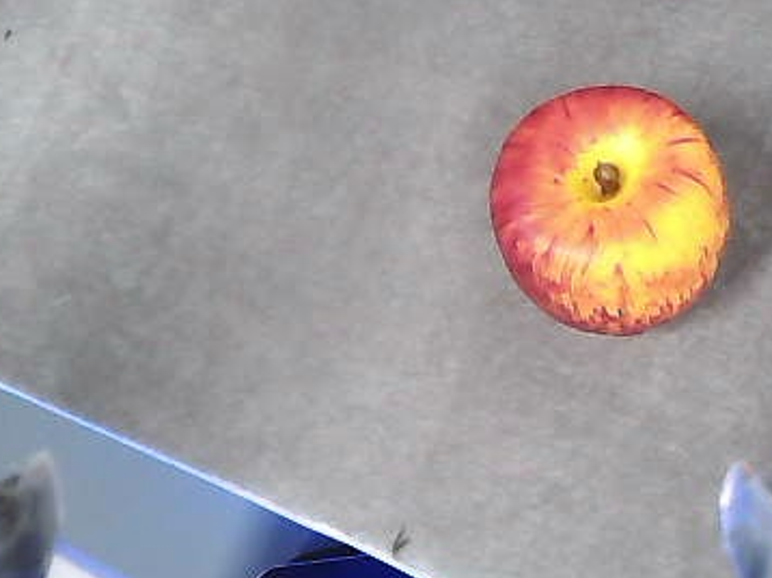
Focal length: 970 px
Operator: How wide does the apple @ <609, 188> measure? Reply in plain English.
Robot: 6.7 centimeters wide.
